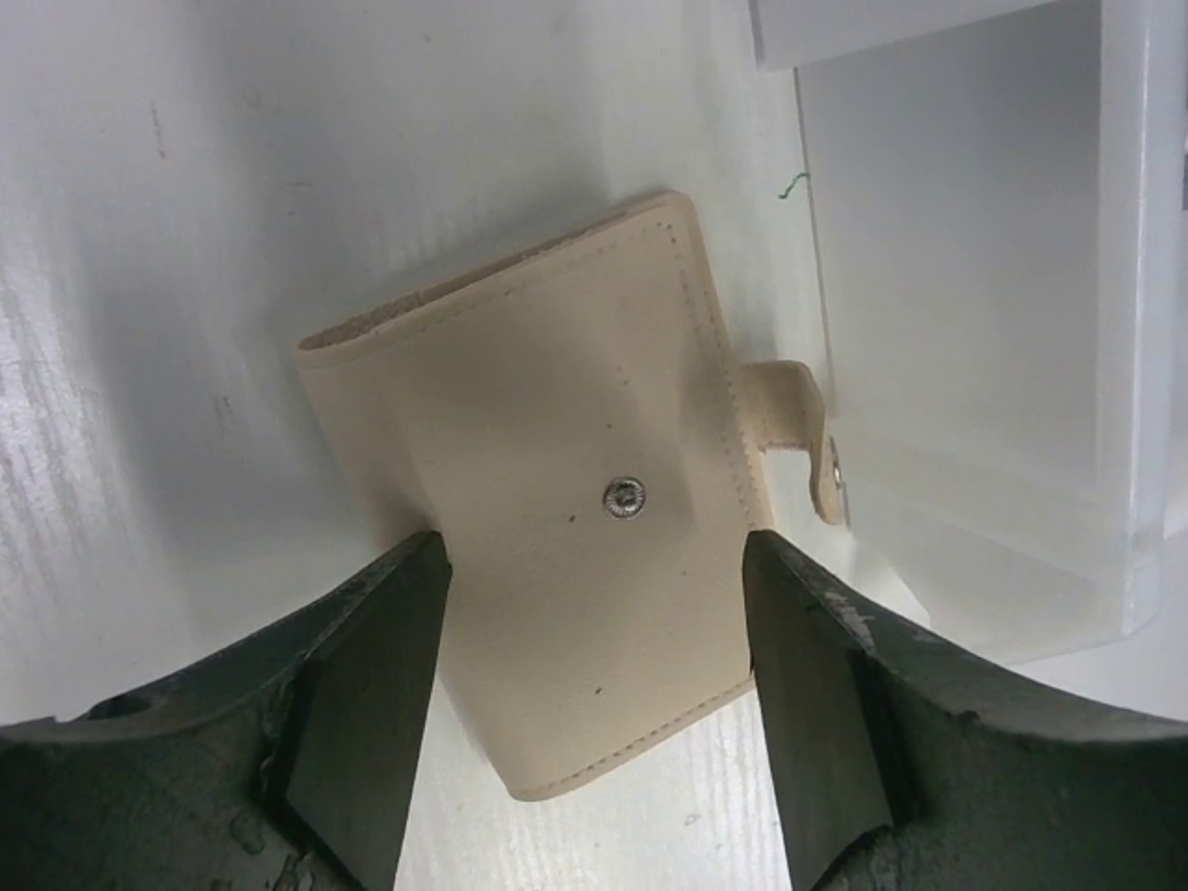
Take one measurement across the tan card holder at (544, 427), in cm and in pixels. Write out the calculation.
True size ≈ 8.0 cm
Edge pixels: (452, 558), (815, 384)
Size in the image = √((815 − 452)² + (558 − 384)²) = 403 px
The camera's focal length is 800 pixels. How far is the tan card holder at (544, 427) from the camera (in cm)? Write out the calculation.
Distance from the camera = focal length × true size / size in the image = 800 × 8.0 / 403 = 15.9 cm
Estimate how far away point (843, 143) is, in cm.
16.3
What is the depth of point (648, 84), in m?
0.153
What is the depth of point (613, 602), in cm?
15.9
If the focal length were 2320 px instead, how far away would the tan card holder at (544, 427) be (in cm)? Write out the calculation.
Distance from the camera = focal length × true size / size in the image = 2320 × 8.0 / 403 = 46.1 cm
